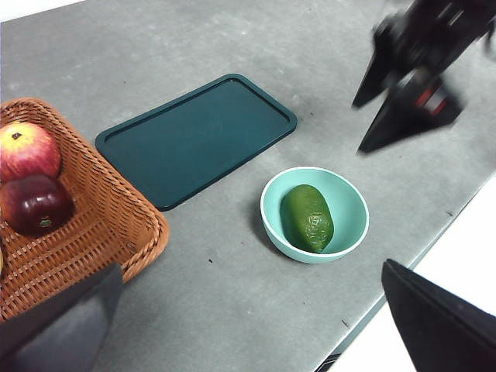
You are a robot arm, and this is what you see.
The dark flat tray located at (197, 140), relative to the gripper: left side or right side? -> For the dark flat tray located at (197, 140), it's left.
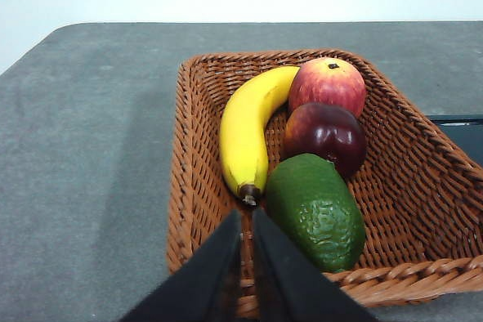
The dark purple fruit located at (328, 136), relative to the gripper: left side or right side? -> For the dark purple fruit located at (328, 136), it's right.
